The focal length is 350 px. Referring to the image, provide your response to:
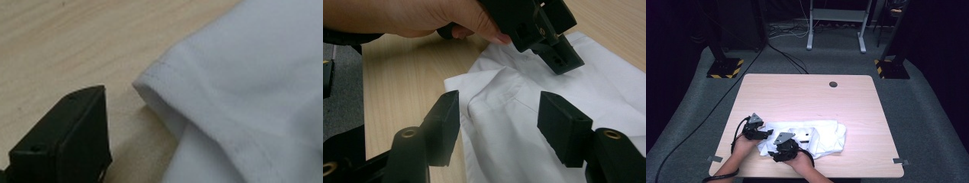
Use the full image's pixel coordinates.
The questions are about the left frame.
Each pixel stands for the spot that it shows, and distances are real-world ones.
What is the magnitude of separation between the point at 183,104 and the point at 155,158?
0.024m

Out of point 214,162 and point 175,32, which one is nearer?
point 214,162

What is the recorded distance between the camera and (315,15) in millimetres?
118

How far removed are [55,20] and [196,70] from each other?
68mm

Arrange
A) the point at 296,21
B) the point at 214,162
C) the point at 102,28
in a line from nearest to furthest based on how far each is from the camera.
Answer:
1. the point at 214,162
2. the point at 296,21
3. the point at 102,28

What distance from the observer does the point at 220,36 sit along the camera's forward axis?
10.2 cm

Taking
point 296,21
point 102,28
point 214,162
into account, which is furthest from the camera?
point 102,28

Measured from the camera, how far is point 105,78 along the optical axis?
12.5cm

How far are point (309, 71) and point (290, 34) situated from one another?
0.046ft

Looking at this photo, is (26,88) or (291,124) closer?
(291,124)

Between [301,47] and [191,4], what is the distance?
48mm

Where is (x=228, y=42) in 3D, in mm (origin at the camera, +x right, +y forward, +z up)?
(20, 102, 14)

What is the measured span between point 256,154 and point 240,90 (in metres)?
0.019

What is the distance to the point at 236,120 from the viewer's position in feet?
0.317

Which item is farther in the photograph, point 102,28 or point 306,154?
point 102,28

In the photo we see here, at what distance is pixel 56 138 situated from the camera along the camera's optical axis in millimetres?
70

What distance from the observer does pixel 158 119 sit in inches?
4.50

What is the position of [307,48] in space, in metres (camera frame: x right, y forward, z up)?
(0.048, 0.111, 0.014)

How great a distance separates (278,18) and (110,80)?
6.1cm

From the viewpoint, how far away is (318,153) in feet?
0.313

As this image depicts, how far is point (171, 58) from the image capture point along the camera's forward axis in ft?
0.315

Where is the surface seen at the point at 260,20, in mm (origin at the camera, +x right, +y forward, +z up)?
(32, 109, 23)

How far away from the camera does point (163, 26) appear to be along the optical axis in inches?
5.28
